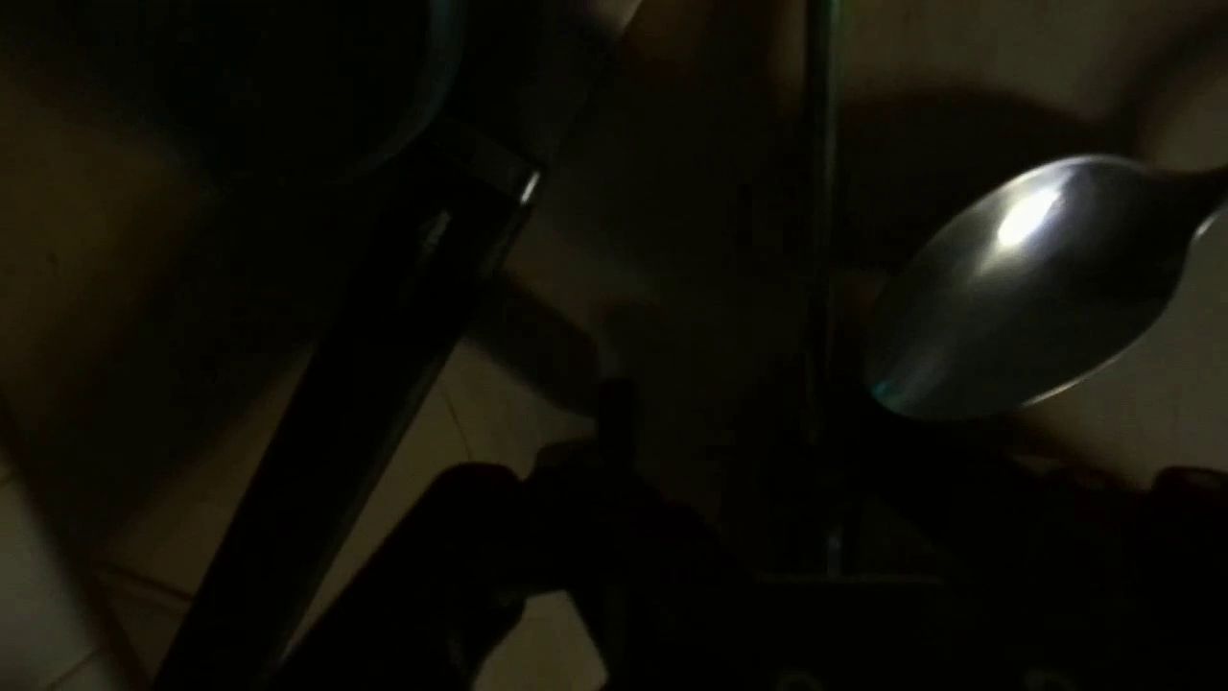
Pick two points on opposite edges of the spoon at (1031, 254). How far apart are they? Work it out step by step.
Actual size ≈ 4.0 cm
Edges: (992, 192), (1102, 365)
Apparent size = √((1102 - 992)² + (365 - 192)²) = 205 px
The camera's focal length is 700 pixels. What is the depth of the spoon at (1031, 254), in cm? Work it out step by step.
Depth = focal length · actual size / apparent size = 700 · 4.0 / 205 = 13.7 cm
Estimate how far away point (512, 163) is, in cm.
14.7
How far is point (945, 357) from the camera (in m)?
0.137
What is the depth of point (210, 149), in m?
0.139
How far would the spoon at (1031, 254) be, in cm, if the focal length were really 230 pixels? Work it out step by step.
Depth = focal length · actual size / apparent size = 230 · 4.0 / 205 = 4.5 cm
